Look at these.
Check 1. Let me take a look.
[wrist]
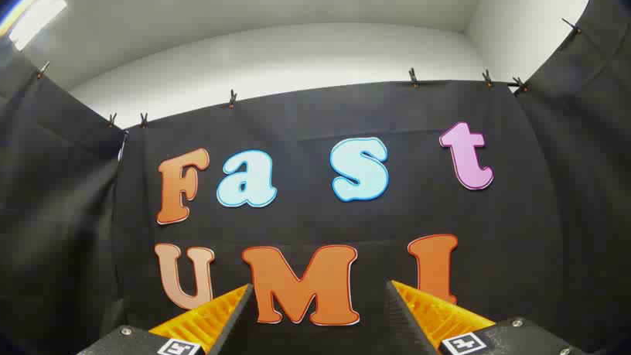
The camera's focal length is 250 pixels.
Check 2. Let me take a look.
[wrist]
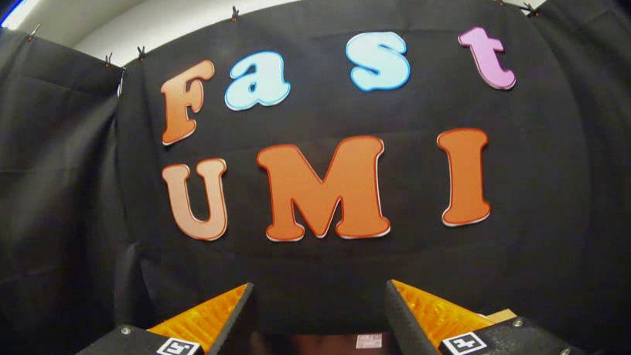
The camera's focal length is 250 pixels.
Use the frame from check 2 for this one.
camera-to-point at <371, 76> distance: 66.5 cm
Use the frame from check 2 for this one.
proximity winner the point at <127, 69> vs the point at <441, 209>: the point at <441, 209>
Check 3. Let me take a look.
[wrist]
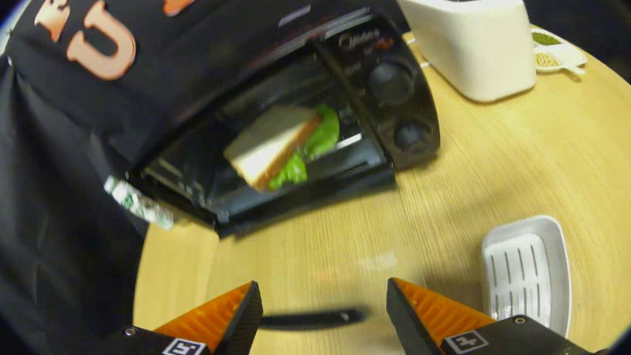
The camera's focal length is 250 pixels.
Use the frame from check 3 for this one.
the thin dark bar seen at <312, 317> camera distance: 22.0 cm
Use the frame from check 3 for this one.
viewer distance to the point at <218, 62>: 60.1 cm
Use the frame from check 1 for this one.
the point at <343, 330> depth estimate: 61.4 cm
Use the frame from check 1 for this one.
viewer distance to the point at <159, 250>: 83.0 cm
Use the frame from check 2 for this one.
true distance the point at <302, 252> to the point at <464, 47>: 89.2 cm
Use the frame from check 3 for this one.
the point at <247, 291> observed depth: 12.9 cm
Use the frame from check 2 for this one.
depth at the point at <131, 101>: 90.4 cm
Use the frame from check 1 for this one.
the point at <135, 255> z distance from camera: 84.0 cm
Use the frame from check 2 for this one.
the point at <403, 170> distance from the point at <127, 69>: 140.6 cm
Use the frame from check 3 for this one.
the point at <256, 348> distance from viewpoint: 22.5 cm
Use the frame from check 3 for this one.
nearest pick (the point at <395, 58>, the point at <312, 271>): the point at <395, 58>
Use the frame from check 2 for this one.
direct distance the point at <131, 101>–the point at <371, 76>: 104.8 cm
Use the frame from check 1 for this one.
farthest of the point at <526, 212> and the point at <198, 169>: the point at <198, 169>
